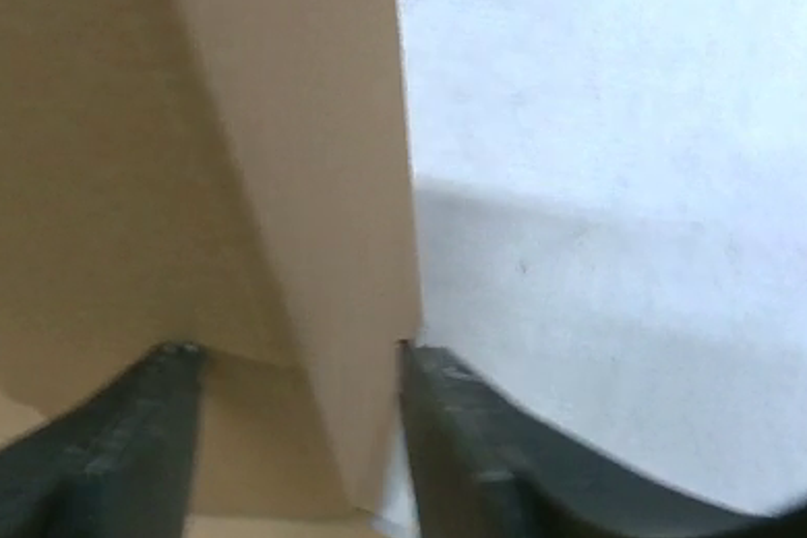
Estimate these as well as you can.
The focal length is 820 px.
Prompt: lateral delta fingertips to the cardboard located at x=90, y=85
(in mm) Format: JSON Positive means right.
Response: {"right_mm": -22}

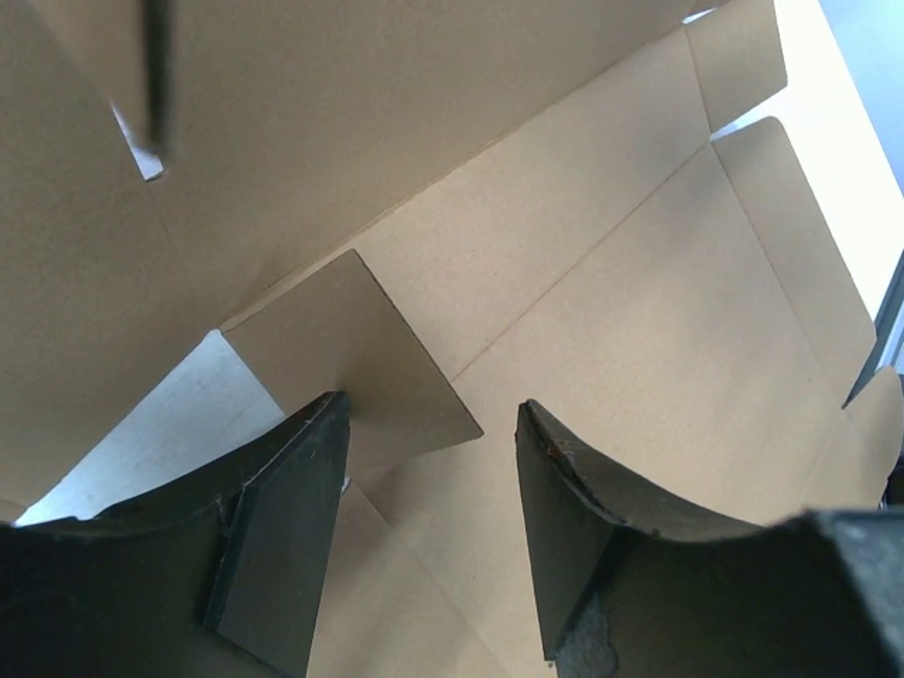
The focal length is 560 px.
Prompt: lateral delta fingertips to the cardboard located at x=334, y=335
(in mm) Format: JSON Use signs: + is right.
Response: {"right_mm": -24}

